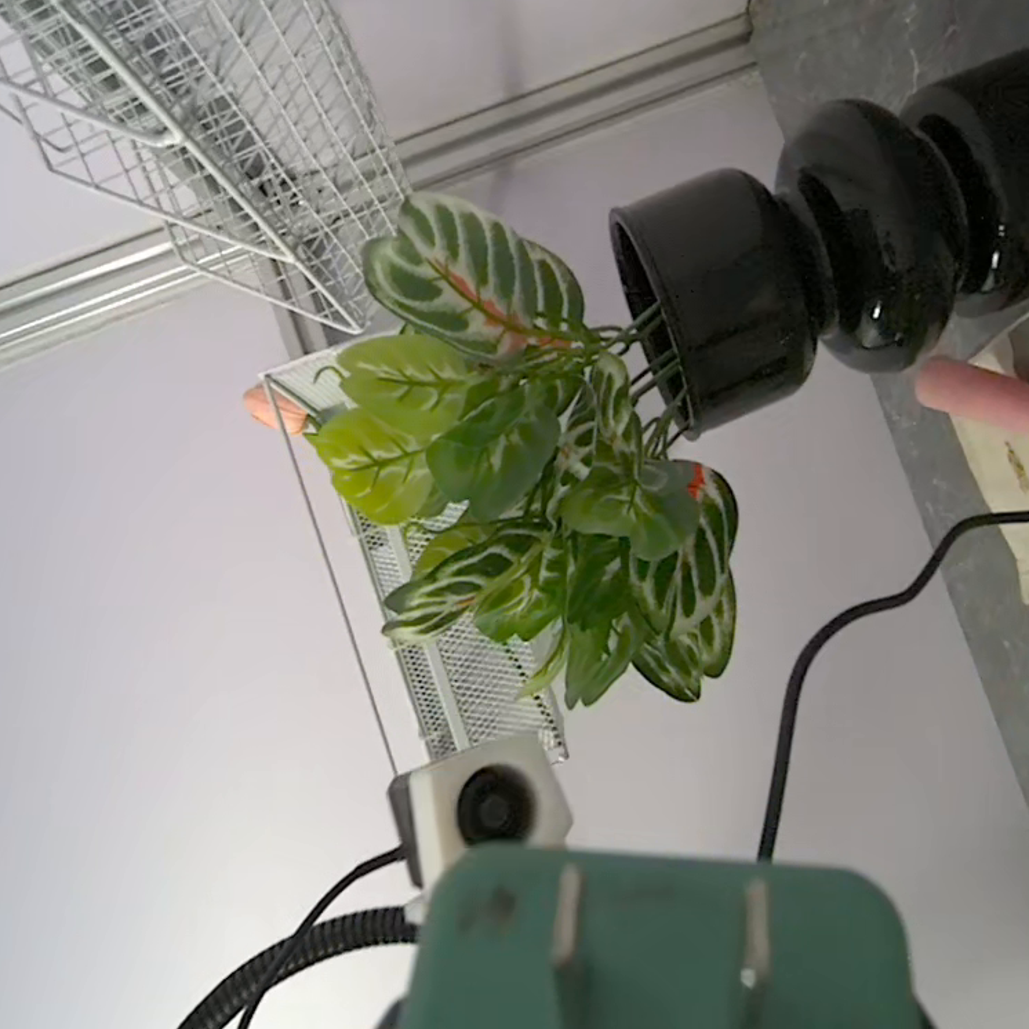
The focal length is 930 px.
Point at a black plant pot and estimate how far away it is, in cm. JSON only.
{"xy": [938, 208], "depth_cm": 34.5}
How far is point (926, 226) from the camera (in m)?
0.344
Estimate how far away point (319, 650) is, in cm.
70.6
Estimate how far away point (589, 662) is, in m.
0.347
